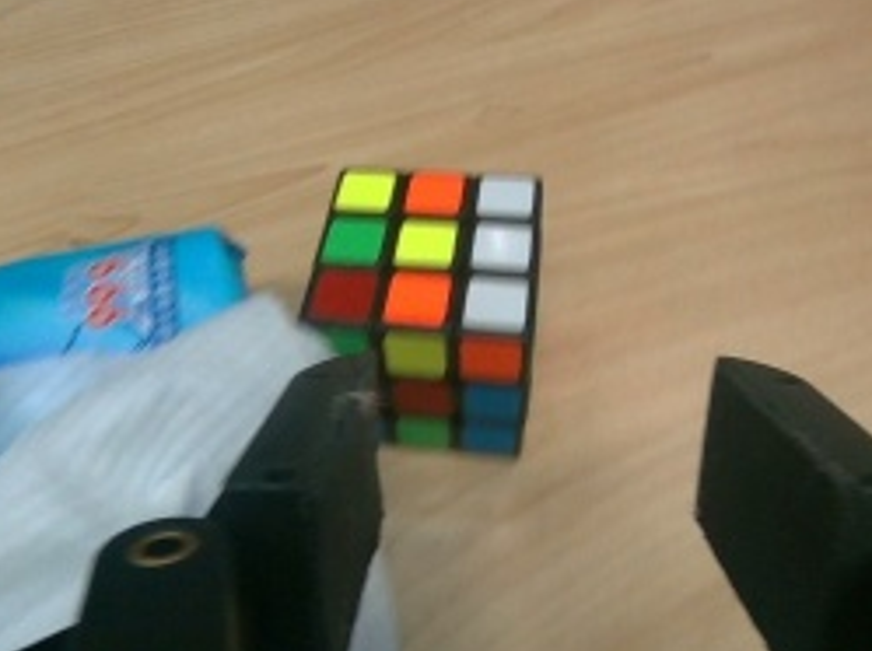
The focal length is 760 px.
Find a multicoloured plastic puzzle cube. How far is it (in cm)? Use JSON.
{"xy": [425, 288], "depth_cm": 18.3}
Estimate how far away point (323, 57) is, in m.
0.335
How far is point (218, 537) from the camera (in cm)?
7.0
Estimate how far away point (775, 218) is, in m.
0.275
